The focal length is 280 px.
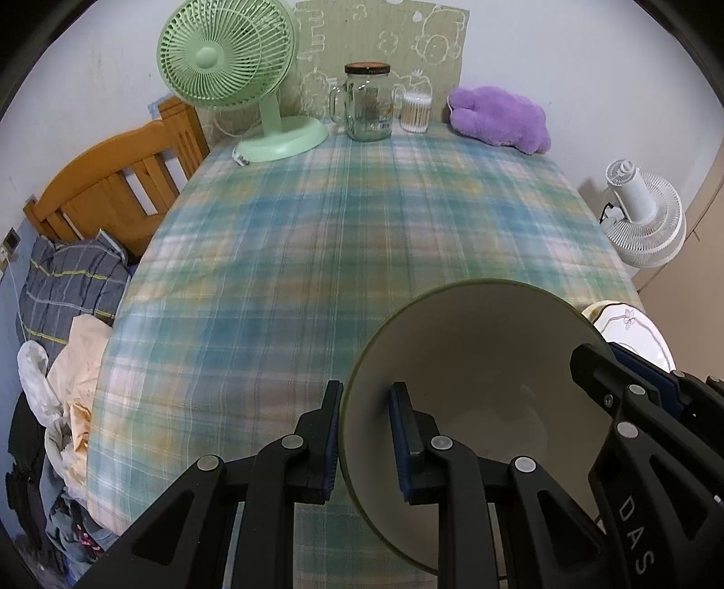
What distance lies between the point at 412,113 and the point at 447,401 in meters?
0.487

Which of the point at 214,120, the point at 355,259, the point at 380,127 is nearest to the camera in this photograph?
the point at 355,259

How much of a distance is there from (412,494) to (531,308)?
0.101 meters

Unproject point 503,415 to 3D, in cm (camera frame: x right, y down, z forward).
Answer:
(7.7, 5.5, 13.5)

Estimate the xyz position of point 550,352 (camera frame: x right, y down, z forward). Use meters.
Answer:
(0.094, 0.018, 0.118)

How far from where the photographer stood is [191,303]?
0.815 feet

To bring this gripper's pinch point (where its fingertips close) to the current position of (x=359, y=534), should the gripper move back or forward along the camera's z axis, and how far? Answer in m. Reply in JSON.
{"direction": "forward", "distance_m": 0.024}

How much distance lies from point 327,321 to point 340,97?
0.470 m

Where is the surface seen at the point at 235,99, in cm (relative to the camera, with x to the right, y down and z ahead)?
(-18.1, -30.2, 26.9)

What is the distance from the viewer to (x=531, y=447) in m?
0.127

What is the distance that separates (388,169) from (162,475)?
17.71 inches

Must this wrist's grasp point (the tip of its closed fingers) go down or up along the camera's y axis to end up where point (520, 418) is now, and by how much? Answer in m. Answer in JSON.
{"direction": "down", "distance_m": 0.023}

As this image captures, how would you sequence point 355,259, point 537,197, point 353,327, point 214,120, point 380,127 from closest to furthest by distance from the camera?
point 353,327, point 355,259, point 537,197, point 380,127, point 214,120

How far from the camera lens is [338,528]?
15.7 cm

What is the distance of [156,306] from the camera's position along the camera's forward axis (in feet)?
0.809

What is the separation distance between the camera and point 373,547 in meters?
0.149

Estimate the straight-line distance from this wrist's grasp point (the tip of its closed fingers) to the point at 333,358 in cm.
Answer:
9.5

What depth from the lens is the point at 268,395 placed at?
0.206 metres

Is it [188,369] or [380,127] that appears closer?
[188,369]

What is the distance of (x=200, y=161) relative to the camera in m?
0.481

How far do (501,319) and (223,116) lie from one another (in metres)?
0.650

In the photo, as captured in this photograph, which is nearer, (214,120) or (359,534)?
(359,534)

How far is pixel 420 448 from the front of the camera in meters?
0.074

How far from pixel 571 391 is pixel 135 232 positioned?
104.3cm

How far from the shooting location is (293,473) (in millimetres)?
67

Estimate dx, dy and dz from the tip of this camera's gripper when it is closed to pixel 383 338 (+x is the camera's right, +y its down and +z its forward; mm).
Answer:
(7, -26, -18)
